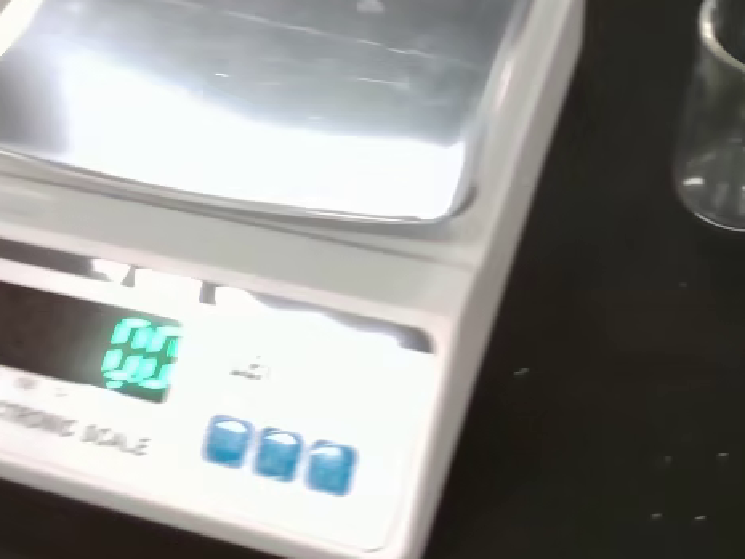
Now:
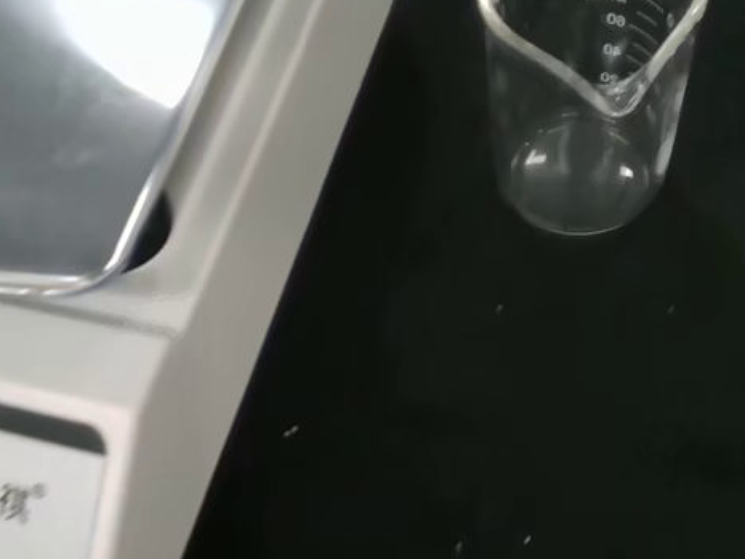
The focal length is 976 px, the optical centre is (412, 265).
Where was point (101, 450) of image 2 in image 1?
[429, 349]
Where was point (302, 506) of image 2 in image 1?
[537, 426]
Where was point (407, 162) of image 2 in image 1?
[596, 172]
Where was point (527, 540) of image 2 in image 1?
[724, 456]
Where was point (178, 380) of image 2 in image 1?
[475, 306]
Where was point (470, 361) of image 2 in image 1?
[663, 323]
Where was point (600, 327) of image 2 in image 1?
out of view
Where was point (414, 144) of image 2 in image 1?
[600, 159]
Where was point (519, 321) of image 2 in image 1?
[701, 294]
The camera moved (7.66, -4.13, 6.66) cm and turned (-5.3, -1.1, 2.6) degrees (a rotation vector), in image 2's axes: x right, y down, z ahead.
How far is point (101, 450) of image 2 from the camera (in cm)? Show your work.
Same point in image 1: (429, 349)
Lens distortion: small
Corrected for the turn = (429, 349) rotated by (5.3, 1.1, -2.6) degrees = (449, 257)
Parallax in x = 449 − 101 = 348 px
Pixels from centre = 449 − 412 = 37 px
Depth = (focal length × move right − pixels from centre × move ahead) ÷ parallax = (976 × 7.66 − 37 × 6.66) ÷ 348 = (7476.16 − 246.42) ÷ 348 = 7229.74 ÷ 348 = 20.8 cm
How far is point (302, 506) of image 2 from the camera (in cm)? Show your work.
Same point in image 1: (537, 426)
Lens distortion: small
Corrected for the turn = (537, 426) rotated by (5.3, 1.1, -2.6) degrees = (560, 329)
Parallax in x = 560 − 302 = 258 px
Pixels from centre = 560 − 412 = 148 px
Depth = (focal length × move right − pixels from centre × move ahead) ÷ parallax = (976 × 7.66 − 148 × 6.66) ÷ 258 = (7476.16 − 985.68) ÷ 258 = 6490.48 ÷ 258 = 25.2 cm
